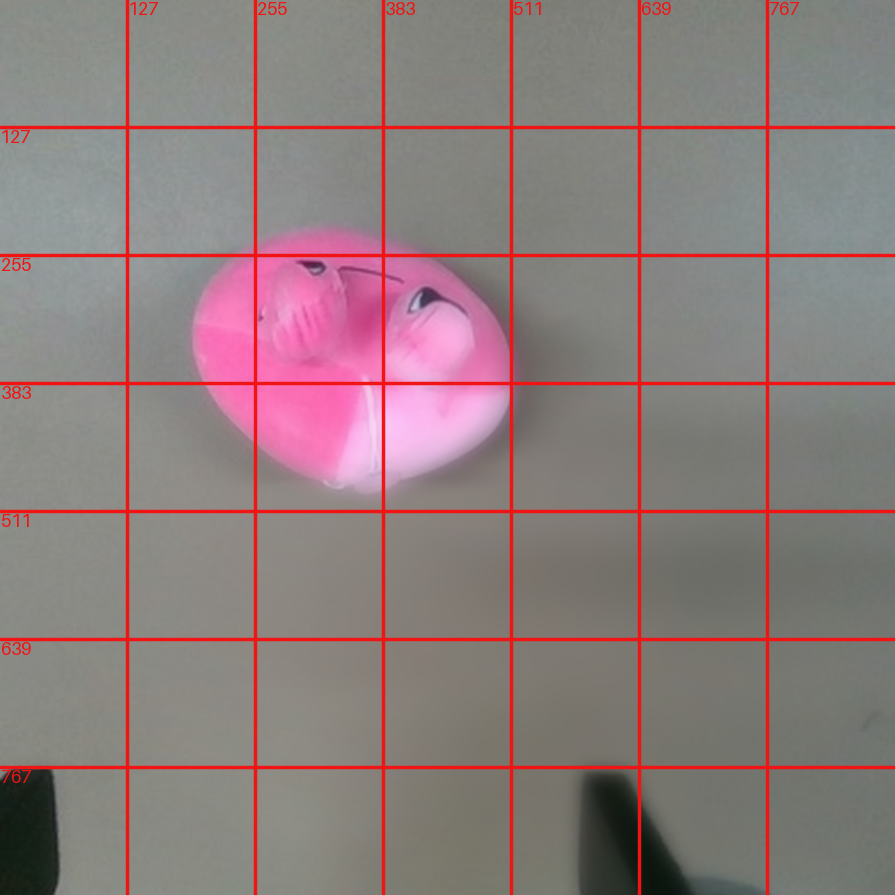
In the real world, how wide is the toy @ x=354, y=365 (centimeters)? 16.7 cm
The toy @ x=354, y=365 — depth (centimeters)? 45.9 cm
